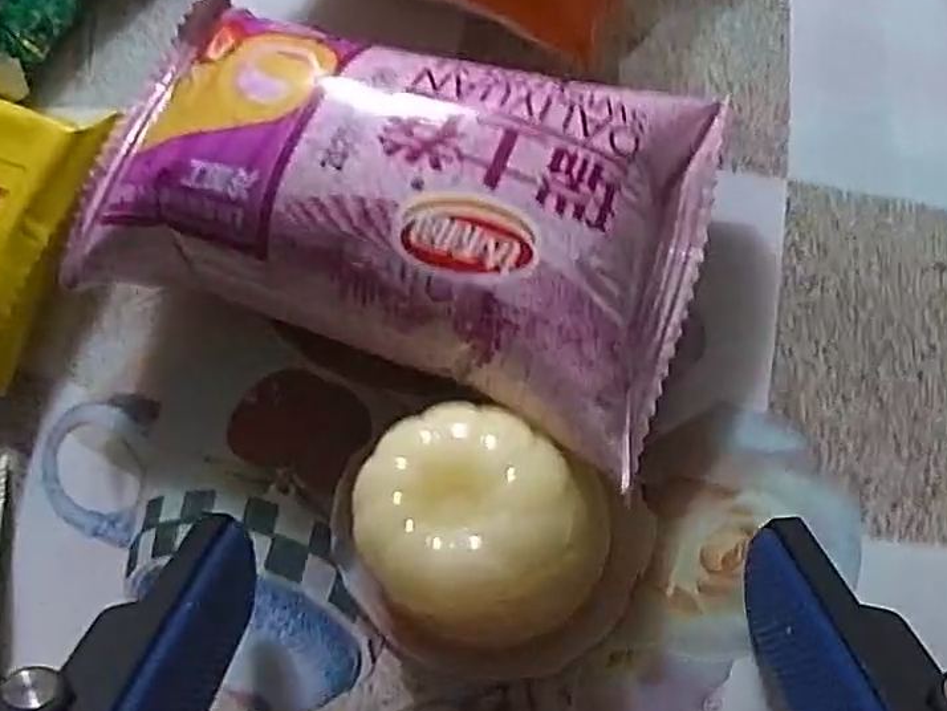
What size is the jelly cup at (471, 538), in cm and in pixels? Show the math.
True size ≈ 3.1 cm
Edge pixels: (411, 631), (540, 432)
Apparent size = √((540 − 411)² + (631 − 432)²) = 237 px
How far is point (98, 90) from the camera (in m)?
0.171
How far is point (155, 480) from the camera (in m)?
0.138
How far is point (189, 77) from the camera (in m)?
0.130
